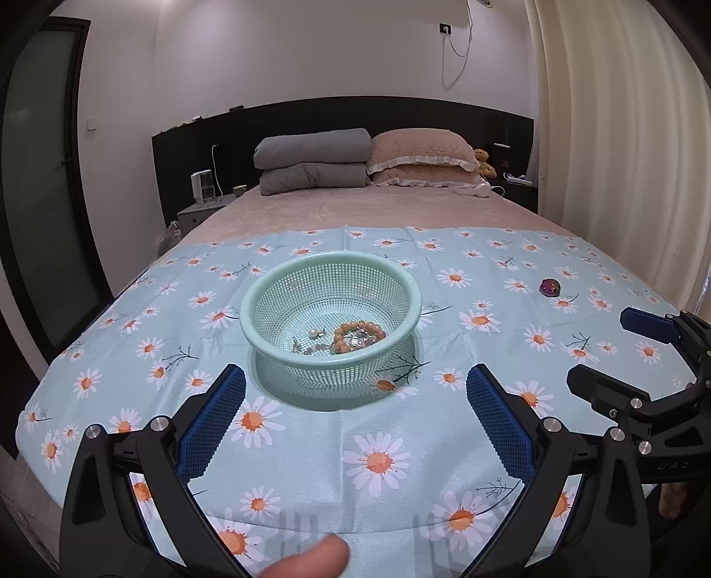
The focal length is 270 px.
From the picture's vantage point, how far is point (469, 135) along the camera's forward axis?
1614 mm

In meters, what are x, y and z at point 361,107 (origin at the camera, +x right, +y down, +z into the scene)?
(0.037, -1.196, 1.521)

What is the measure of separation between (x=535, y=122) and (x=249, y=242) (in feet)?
7.340

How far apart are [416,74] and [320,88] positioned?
0.674 m

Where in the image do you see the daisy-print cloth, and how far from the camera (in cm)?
[400, 445], 22.0 cm

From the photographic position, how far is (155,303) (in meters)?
0.438

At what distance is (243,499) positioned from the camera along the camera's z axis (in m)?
0.168

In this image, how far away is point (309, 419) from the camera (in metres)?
0.243

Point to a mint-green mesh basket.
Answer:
[267, 294]

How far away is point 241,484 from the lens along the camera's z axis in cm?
18.1

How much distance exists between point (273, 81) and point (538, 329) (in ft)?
6.667

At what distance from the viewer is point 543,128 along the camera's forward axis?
1.213 m

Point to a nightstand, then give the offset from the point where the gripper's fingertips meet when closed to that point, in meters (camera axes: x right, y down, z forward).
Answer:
(200, 209), offset (-0.964, -0.533, 1.331)

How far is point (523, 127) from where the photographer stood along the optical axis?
1.553 metres

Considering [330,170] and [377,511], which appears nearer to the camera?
[377,511]

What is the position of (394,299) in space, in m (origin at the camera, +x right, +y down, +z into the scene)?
(0.051, 0.012, 0.355)

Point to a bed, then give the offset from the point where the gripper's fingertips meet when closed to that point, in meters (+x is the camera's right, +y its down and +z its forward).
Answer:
[356,209], offset (0.003, -0.319, 0.817)

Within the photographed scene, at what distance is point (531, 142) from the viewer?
1.600 m

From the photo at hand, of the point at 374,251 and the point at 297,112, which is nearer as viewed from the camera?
the point at 374,251

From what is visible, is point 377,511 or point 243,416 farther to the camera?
point 243,416

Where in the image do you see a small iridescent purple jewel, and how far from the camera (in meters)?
(550,287), 0.422 meters

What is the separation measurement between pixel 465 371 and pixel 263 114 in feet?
6.293

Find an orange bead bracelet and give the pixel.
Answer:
(356,335)
